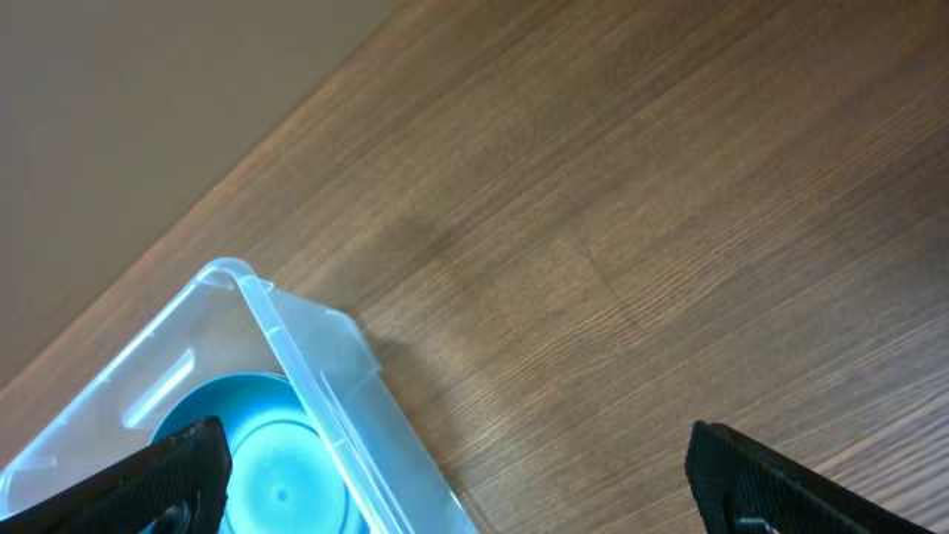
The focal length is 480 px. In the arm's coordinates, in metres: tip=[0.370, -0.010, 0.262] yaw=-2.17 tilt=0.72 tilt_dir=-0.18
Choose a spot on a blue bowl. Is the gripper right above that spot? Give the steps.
Blue bowl: pixel (288, 494)
Going straight down, the gripper lands at: (597, 390)
Error right in the picture ≈ -0.237 m
Error up in the picture ≈ -0.083 m
Picture right, in the arm's axes = (cos(yaw), sin(yaw)) = (cos(-2.17), sin(-2.17)) = (-0.564, -0.826)
Picture up, in the arm's axes = (-sin(yaw), cos(yaw)) = (0.826, -0.564)
Move = error right * picture right + error up * picture up = -0.237 * (-0.564, -0.826) + (-0.083) * (0.826, -0.564) = (0.065, 0.243) m
Target = tip + move = (0.370, -0.010) + (0.065, 0.243) = (0.435, 0.233) m
Distance to move = sqrt(0.065^2 + 0.243^2) = 0.252 m
Lined up (within 0.02 m)? 0.252 >= 0.02, so no
